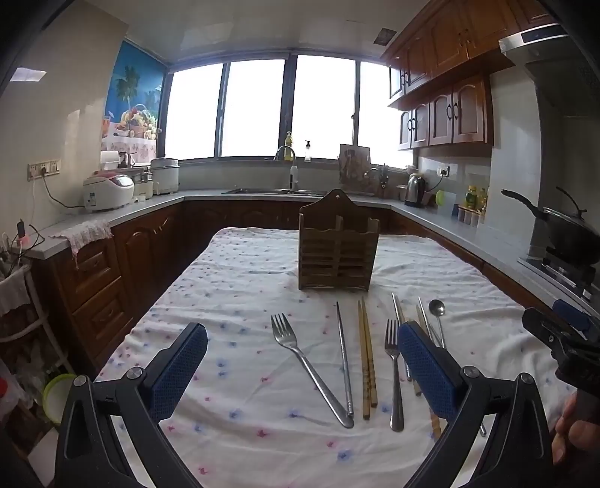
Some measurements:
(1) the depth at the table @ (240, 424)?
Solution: 17.0cm
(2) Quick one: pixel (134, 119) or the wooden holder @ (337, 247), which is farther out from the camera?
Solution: pixel (134, 119)
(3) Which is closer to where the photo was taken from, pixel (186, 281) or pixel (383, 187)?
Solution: pixel (186, 281)
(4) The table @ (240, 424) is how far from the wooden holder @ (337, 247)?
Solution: 32.3cm
